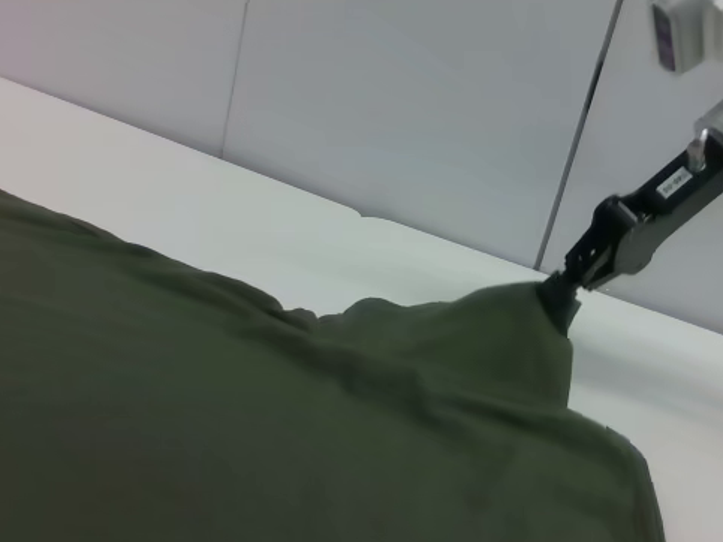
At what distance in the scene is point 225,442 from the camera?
18.18 inches

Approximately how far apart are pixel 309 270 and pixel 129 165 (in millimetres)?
280

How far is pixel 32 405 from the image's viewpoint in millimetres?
456

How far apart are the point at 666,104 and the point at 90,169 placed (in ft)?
1.751

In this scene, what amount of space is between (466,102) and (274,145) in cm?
22.8

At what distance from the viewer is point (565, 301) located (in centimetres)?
63.6

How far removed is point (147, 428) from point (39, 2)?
2.582 feet

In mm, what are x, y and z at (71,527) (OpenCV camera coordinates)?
(-119, 105, 375)

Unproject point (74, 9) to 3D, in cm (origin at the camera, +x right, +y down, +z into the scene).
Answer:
(-33.4, -30.4, 106.8)

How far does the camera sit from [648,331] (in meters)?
0.787

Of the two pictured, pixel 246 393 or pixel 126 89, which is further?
pixel 126 89

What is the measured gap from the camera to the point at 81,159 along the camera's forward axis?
89.9 cm

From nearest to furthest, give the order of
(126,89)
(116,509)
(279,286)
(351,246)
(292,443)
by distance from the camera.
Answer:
(116,509), (292,443), (279,286), (351,246), (126,89)

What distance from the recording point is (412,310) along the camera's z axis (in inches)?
26.97

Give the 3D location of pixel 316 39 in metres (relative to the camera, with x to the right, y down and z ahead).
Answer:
(-0.047, -0.241, 0.951)

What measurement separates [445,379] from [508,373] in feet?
0.179

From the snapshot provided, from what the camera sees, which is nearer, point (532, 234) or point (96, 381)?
point (96, 381)

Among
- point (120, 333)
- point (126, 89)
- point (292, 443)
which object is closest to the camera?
point (292, 443)

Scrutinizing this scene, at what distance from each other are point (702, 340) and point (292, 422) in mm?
450

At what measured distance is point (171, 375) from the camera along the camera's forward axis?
517 millimetres

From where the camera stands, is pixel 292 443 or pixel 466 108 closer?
pixel 292 443

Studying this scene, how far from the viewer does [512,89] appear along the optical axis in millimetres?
869

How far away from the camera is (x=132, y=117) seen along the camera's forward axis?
3.526 feet
